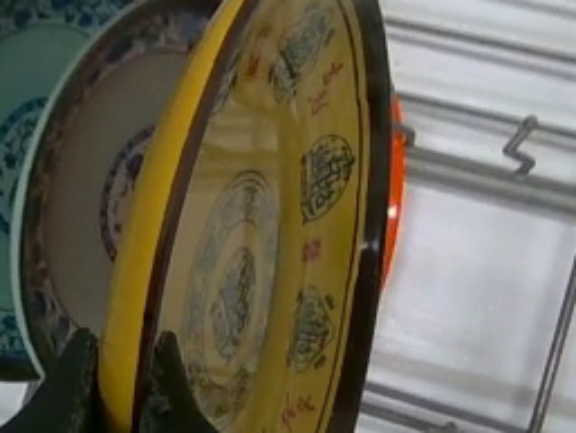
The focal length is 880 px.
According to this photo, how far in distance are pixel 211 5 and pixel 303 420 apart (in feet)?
0.484

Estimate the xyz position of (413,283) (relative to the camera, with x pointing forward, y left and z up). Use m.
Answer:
(0.379, -0.051, -0.028)

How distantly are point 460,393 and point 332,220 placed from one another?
0.578ft

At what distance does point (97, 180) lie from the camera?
28.5 centimetres

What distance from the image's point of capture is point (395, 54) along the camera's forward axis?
15.38 inches

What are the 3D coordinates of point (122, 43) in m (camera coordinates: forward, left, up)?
(0.272, 0.052, 0.054)

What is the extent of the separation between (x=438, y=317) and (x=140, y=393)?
278 mm

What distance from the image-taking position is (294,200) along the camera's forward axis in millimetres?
213

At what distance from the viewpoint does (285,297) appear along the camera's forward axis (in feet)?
0.712

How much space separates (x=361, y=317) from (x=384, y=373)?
148mm

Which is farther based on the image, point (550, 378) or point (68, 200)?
point (550, 378)

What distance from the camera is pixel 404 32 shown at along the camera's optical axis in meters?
0.392

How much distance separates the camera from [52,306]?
274 millimetres

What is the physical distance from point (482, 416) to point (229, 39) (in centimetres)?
27.9

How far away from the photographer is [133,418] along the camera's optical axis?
4.20 inches

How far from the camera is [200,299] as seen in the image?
0.584 ft

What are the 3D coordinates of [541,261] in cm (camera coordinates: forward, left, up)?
(37.9, -10.3, -1.9)

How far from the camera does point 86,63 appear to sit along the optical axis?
25.5 centimetres

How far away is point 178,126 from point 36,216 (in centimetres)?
15.2

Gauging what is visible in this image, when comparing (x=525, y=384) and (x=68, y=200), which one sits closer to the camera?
(x=68, y=200)
